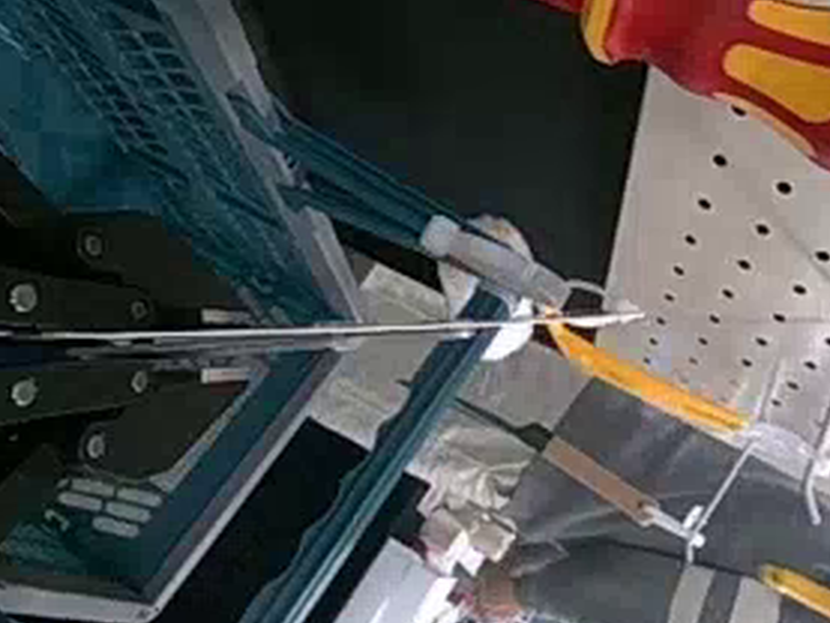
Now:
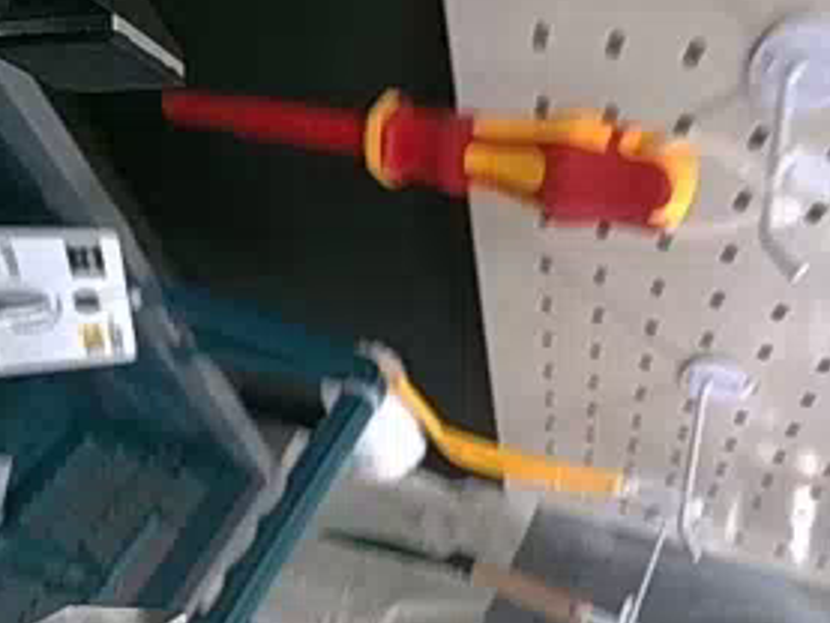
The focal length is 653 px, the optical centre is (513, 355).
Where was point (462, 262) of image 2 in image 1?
[613, 131]
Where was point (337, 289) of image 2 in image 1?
[456, 131]
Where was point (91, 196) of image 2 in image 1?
[217, 14]
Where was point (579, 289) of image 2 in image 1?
[750, 197]
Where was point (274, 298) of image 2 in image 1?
[383, 126]
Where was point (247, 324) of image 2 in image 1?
[376, 188]
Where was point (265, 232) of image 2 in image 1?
[386, 52]
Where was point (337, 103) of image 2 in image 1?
out of view
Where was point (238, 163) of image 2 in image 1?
out of view
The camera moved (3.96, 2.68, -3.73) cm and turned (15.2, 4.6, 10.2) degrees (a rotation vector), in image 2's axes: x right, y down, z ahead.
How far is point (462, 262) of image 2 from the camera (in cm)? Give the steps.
Same point in image 1: (613, 131)
Lens distortion: small
Corrected for the turn = (613, 131) rotated by (-15.2, -4.6, -10.2) degrees = (532, 304)
Parallax in x = 532 - 462 = 70 px
Pixels from centre = 532 - 513 = 19 px
Depth = (focal length * move right - pixels from centre * move ahead) / parallax = (653 * 3.96 - 19 * (-3.73)) / 70 = (2585.88 - (-70.87)) / 70 = 2656.75 / 70 = 38.0 cm
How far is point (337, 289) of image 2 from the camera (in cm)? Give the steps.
Same point in image 1: (456, 131)
Lens distortion: small
Corrected for the turn = (456, 131) rotated by (-15.2, -4.6, -10.2) degrees = (384, 328)
Parallax in x = 384 - 337 = 47 px
Pixels from centre = 384 - 513 = -129 px
Depth = (focal length * move right - pixels from centre * move ahead) / parallax = (653 * 3.96 - (-129) * (-3.73)) / 47 = (2585.88 - 481.17) / 47 = 2104.71 / 47 = 44.8 cm
